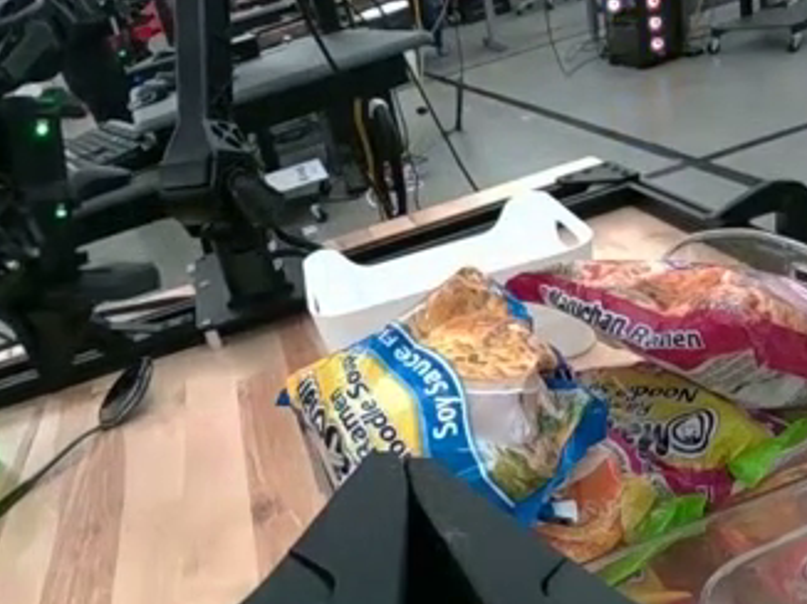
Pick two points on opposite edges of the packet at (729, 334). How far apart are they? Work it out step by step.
Actual span ≈ 4.5 cm
Opposite edges: (718, 392), (743, 271)
Span in pixels = √((743 - 718)² + (392 - 271)²) = 124 px
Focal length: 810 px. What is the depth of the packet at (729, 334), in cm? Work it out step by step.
Distance from the camera = focal length × actual span / span in pixels = 810 × 4.5 / 124 = 29.4 cm
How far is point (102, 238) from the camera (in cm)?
122.3
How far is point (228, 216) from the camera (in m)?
0.718
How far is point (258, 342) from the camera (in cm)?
72.2
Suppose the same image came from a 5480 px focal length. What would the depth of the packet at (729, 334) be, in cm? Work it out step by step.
Distance from the camera = focal length × actual span / span in pixels = 5480 × 4.5 / 124 = 198.9 cm
